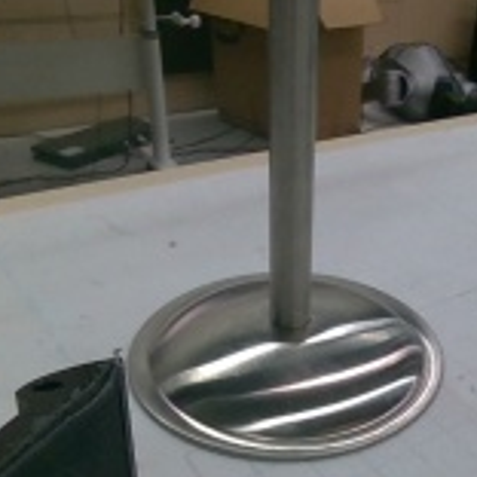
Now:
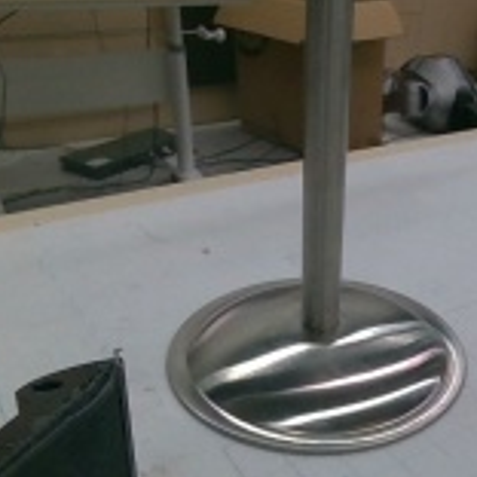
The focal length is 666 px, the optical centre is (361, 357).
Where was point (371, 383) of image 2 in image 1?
[343, 384]
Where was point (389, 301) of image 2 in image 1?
[363, 296]
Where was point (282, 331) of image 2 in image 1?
[250, 330]
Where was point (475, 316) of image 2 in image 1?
[453, 312]
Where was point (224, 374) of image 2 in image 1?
[188, 375]
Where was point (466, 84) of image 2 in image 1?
[445, 72]
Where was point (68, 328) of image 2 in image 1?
[23, 327]
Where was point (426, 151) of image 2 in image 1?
[403, 140]
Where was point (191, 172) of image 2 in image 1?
[166, 162]
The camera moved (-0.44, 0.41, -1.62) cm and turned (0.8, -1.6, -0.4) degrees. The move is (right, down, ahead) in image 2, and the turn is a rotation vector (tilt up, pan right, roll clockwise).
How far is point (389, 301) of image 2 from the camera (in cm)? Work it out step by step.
Same point in image 1: (363, 296)
Lens distortion: small
Corrected for the turn = (363, 296) rotated by (-0.8, 1.6, 0.4) degrees = (382, 305)
Parallax in x = 382 - 389 = -7 px, too small to triangulate
Estimated depth: about 38.0 cm
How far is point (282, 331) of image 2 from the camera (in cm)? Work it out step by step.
Same point in image 1: (250, 330)
Lens distortion: small
Corrected for the turn = (250, 330) rotated by (-0.8, 1.6, 0.4) degrees = (269, 339)
Parallax in x = 269 - 282 = -13 px
Pixels from centre = 269 - 361 = -92 px
Depth = (focal length * move right - pixels from centre * move ahead) / parallax = (666 * (-0.44) - (-92) * (-1.62)) / (-13) = (-293.04 - 149.04) / (-13) = -442.08 / (-13) = 34.0 cm
